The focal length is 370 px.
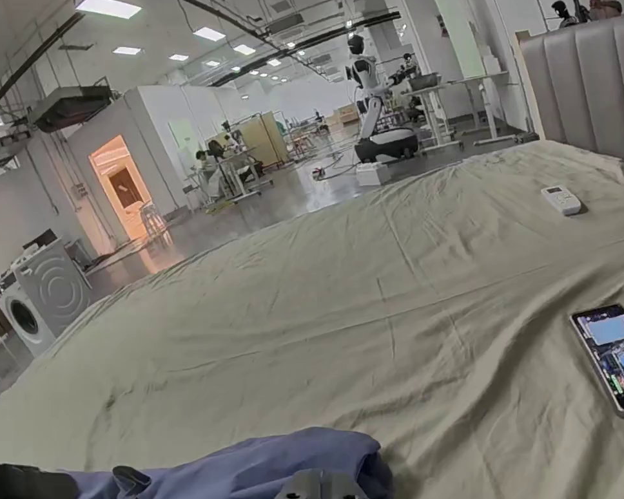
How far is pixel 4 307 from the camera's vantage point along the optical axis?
91.59 inches

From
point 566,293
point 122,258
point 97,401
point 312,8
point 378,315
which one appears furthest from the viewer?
point 312,8

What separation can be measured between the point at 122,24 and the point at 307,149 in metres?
4.749

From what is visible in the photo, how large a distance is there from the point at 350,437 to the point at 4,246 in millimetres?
8123

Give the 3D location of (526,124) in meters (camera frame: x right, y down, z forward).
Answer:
(2.096, -1.333, 3.153)

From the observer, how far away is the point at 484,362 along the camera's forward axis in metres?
0.339

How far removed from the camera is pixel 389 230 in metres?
0.787

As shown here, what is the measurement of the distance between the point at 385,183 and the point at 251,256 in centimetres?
251.3

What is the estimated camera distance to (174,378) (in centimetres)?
55.0

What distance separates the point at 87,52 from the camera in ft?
20.609

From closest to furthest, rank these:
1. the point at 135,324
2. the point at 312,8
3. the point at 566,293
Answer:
the point at 566,293 < the point at 135,324 < the point at 312,8

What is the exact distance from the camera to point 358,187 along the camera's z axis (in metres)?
3.619

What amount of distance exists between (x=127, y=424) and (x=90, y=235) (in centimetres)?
792.7

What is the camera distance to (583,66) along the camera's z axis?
0.674 meters

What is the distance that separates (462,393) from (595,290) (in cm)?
22.8

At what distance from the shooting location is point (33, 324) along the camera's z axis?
232.7cm

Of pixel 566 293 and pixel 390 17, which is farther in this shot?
pixel 390 17

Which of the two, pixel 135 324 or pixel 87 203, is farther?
pixel 87 203

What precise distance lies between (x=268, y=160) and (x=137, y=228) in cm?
314.7

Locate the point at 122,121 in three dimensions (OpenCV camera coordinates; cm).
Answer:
(-388.3, -280.6, 679.6)

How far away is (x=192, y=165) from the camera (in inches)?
290.36

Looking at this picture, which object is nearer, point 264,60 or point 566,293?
point 566,293

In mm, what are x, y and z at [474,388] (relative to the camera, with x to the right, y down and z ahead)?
(159, 131, 315)
